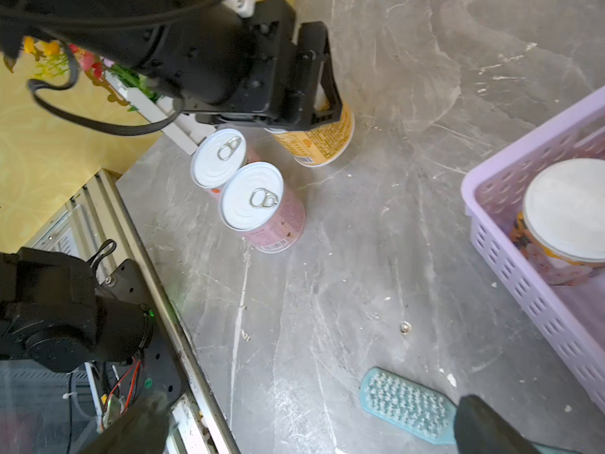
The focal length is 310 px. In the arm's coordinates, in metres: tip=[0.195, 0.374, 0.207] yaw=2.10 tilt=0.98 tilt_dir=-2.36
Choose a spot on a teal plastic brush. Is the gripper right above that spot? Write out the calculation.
Teal plastic brush: at (403, 405)
Where the gripper would land: (385, 406)
Offset right in the picture ≈ 0.014 m
Offset up in the picture ≈ 0.001 m
Picture right, in the arm's axes = (cos(yaw), sin(yaw)) = (cos(2.10), sin(2.10)) = (-0.505, 0.863)
Picture up, in the arm's axes = (-sin(yaw), cos(yaw)) = (-0.863, -0.505)
Move = offset right × picture right + offset up × picture up = 0.014 × (-0.505, 0.863) + 0.001 × (-0.863, -0.505) = (-0.008, 0.012) m
Goal = tip + move = (0.195, 0.374) + (-0.008, 0.012) = (0.187, 0.386) m
Length of the move = √((-0.008)² + 0.012²) = 0.014 m
Lined up (within 0.02 m)? 0.014 < 0.02, so yes
